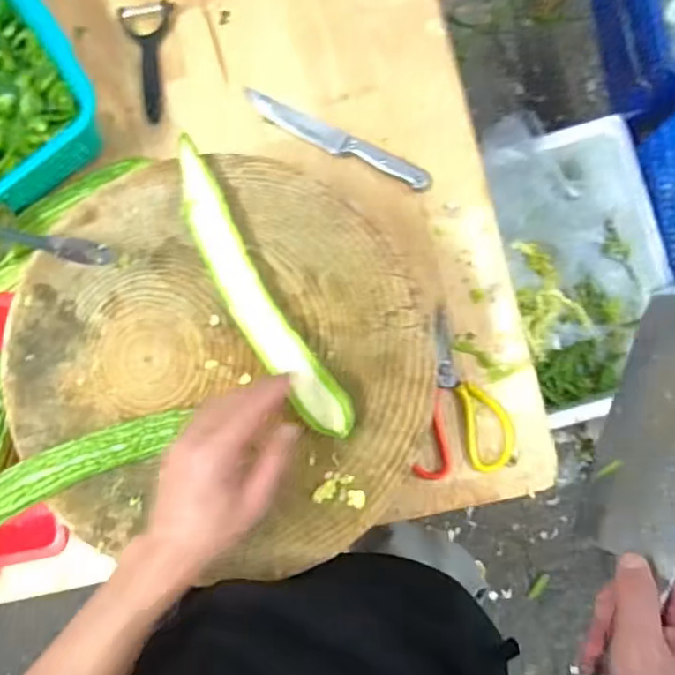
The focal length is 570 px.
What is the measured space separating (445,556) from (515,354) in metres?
0.250

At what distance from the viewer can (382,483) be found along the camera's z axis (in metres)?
0.515

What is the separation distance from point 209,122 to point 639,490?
23.87 inches

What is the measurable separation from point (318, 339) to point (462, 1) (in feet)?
4.342

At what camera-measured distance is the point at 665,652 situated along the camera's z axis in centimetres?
37.4

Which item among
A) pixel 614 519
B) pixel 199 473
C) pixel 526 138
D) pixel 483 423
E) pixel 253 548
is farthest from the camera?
pixel 526 138

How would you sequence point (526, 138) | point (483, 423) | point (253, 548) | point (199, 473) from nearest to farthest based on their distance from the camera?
point (199, 473)
point (253, 548)
point (483, 423)
point (526, 138)

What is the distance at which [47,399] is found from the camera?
1.753 feet

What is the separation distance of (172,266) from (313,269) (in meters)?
0.138

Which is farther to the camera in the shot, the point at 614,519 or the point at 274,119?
the point at 274,119

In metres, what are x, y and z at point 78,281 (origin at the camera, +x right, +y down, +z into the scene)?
(-0.258, -0.054, 0.539)

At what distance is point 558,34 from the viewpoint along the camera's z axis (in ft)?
5.030

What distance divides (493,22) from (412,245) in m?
1.066

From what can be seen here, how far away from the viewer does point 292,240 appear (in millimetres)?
547

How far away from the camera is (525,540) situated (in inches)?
53.66

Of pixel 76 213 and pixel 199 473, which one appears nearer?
pixel 199 473

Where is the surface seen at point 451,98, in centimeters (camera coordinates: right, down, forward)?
(12.4, -27.1, 70.6)

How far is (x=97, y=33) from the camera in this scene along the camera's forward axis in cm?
72.5

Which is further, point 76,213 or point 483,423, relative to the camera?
point 483,423

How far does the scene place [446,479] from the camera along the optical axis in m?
0.660

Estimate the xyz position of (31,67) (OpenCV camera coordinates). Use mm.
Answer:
(-387, -337, 700)

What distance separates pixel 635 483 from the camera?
458 millimetres

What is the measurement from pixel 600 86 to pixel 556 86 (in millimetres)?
106
